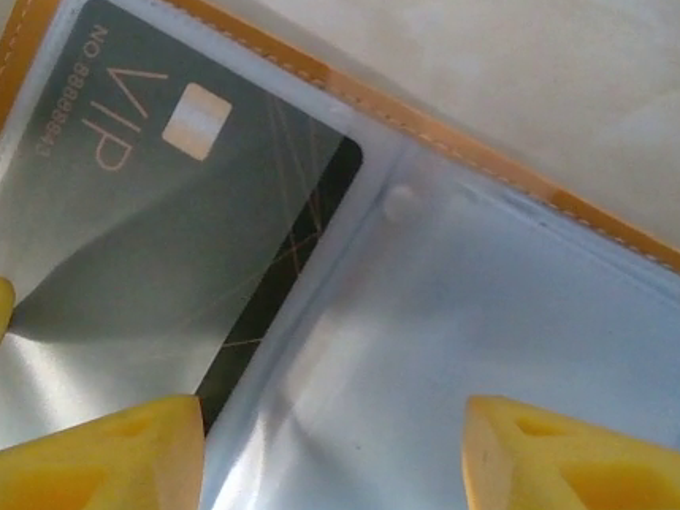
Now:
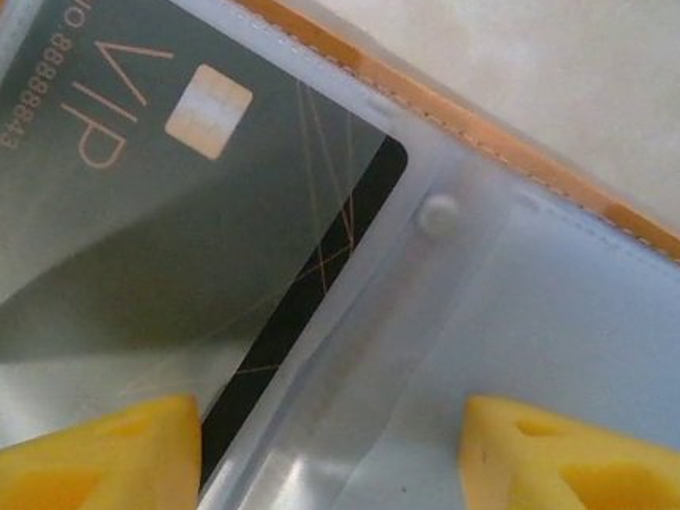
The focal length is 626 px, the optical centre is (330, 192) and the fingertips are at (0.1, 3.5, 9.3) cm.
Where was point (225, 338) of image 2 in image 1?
[214, 314]
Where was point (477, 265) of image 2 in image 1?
[433, 246]
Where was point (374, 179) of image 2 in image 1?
[335, 174]
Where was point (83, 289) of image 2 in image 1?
[100, 271]
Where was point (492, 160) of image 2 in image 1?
[444, 155]
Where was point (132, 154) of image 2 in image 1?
[137, 158]
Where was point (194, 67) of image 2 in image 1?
[184, 85]
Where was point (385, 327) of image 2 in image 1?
[351, 301]
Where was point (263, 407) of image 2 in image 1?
[249, 377]
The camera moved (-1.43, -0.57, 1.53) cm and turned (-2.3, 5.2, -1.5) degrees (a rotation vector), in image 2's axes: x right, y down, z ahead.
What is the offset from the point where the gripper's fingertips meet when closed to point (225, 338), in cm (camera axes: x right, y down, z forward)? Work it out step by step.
Same point in image 1: (214, 314)
Lens distortion: small
With the camera's turn undone = (214, 314) rotated by (2.3, -5.2, 1.5) degrees = (152, 287)
Parallax in x = 152 - 225 = -73 px
Pixels from centre = 152 - 330 = -178 px
Depth = (focal length * move right - pixels from centre * move ahead) / parallax = (626 * (-1.43) - (-178) * 1.53) / (-73) = (-895.18 - (-272.34)) / (-73) = -622.84 / (-73) = 8.5 cm
Right of the camera = (x - centre x) * depth / focal length = (225 - 330) * 8.5 / 626 = -1.4 cm
Down from the camera = (y - centre y) * depth / focal length = (338 - 192) * 8.5 / 626 = 2.0 cm
Offset = (right, down, depth) - fingertips = (-1.4, 2.0, 8.5) - (0.1, 3.5, 9.3) = (-1.5, -1.5, -0.8) cm
Between the fingers? maybe
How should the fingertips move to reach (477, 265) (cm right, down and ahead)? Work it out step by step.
Same point in image 1: (433, 246)
Lens distortion: small
With the camera's turn undone = (433, 246) rotated by (2.3, -5.2, 1.5) degrees = (374, 222)
Parallax in x = 374 - 477 = -103 px
Pixels from centre = 374 - 330 = 44 px
Depth = (focal length * move right - pixels from centre * move ahead) / parallax = (626 * (-1.43) - 44 * 1.53) / (-103) = (-895.18 - 67.32) / (-103) = -962.5 / (-103) = 9.3 cm
Right of the camera = (x - centre x) * depth / focal length = (477 - 330) * 9.3 / 626 = 2.2 cm
Down from the camera = (y - centre y) * depth / focal length = (265 - 192) * 9.3 / 626 = 1.1 cm
Offset = (right, down, depth) - fingertips = (2.2, 1.1, 9.3) - (0.1, 3.5, 9.3) = (2.1, -2.4, 0.0) cm
Between the fingers? no
